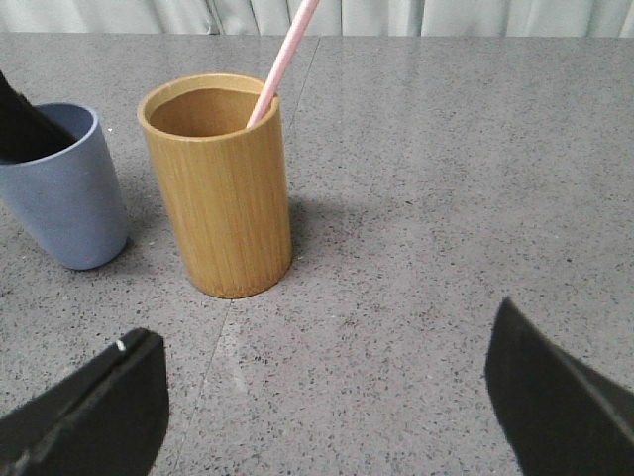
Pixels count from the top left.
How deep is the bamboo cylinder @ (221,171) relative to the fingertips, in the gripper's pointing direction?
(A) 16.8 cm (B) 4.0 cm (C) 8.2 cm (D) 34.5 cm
A

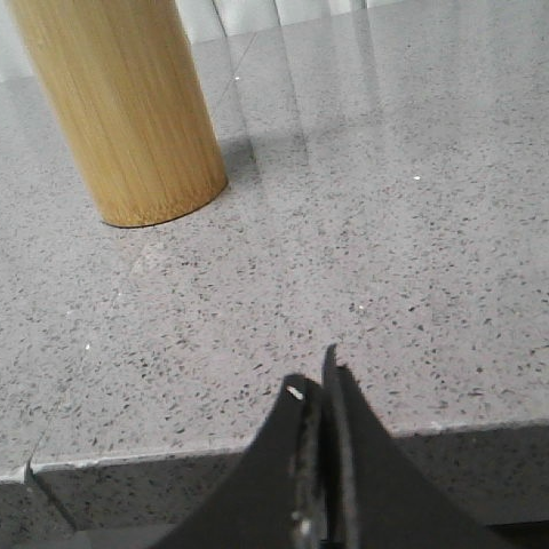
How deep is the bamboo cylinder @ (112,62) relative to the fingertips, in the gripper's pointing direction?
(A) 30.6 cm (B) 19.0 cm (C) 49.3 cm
B

